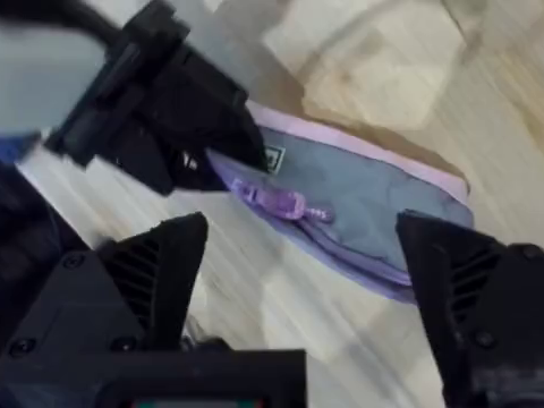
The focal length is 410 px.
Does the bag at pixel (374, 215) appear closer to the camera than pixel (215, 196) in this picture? yep
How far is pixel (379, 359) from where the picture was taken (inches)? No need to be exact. 17 inches
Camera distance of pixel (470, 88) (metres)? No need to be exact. 0.29 metres
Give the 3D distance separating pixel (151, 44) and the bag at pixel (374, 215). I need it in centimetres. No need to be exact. 17 centimetres
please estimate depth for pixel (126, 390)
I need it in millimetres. 96 millimetres
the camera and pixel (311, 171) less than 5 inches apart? nope
